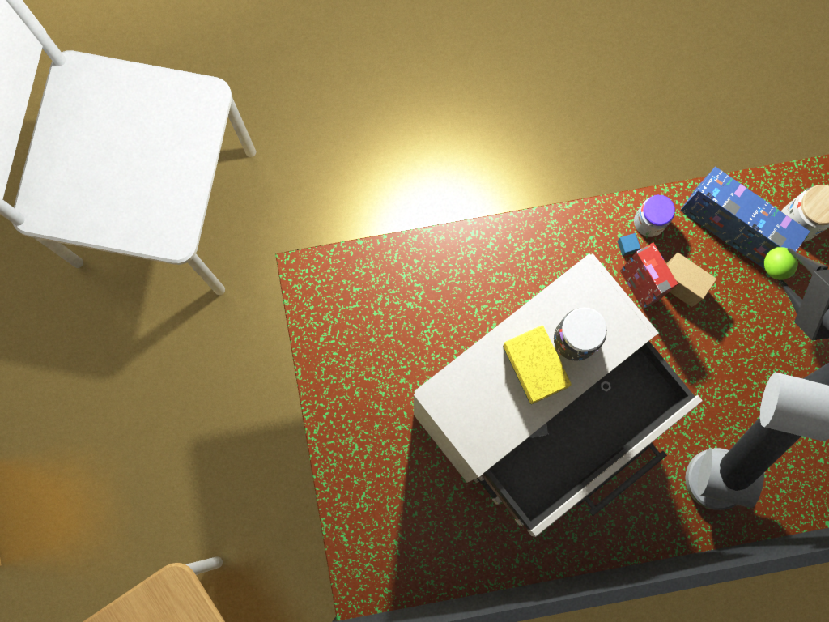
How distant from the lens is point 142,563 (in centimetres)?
288.2

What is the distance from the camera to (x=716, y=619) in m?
2.860

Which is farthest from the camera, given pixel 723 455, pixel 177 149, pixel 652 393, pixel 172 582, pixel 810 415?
pixel 177 149

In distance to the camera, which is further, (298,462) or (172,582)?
(298,462)

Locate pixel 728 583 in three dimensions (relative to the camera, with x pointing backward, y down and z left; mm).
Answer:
(-2875, 681, -784)

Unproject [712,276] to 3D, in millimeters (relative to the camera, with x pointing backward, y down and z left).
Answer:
(-2262, -68, -585)

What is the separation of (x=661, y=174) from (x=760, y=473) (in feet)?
3.914

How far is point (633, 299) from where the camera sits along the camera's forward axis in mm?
2350

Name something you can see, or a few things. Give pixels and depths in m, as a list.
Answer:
- box [648, 275]: 2.187 m

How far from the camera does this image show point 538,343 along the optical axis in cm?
187.6

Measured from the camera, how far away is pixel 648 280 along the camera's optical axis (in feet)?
7.228

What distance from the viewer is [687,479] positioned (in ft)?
7.436

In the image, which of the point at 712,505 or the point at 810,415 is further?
the point at 712,505

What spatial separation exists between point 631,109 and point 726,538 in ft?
4.203

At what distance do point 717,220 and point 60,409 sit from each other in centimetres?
170.3

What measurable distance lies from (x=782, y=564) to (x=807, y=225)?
720mm

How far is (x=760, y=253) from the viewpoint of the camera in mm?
2299

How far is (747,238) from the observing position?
227.7cm
